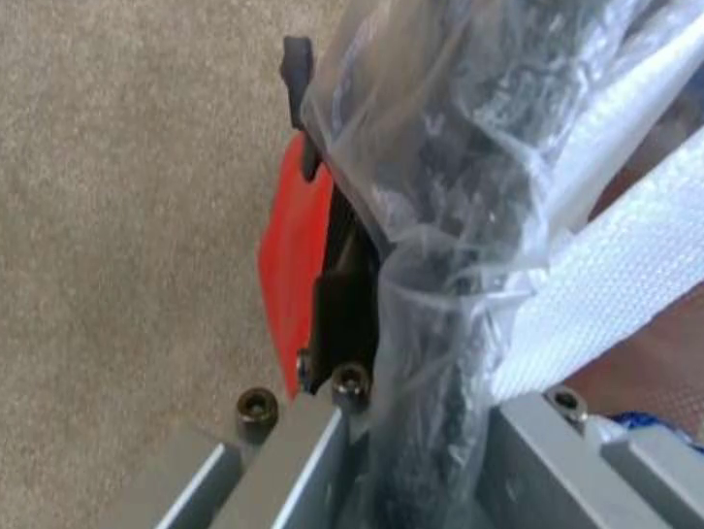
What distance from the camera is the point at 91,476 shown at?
0.347 metres

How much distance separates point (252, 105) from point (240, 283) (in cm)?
12.2

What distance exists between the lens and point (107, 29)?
0.387 meters

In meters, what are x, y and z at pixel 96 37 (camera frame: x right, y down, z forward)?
(-0.213, -0.142, 0.383)

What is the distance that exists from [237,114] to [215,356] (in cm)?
16.1

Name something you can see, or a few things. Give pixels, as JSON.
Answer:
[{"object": "crinkly plastic bag", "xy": [449, 235]}]

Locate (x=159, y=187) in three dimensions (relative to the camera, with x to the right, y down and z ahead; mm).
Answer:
(-160, -48, 386)

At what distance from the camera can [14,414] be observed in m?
0.331

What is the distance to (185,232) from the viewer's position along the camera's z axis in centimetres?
38.9

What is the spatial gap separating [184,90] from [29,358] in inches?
7.90

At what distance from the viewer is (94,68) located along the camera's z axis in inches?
14.96

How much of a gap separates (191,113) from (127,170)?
65mm

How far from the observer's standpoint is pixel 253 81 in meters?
0.427

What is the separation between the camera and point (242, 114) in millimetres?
420

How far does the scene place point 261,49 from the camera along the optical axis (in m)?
0.434
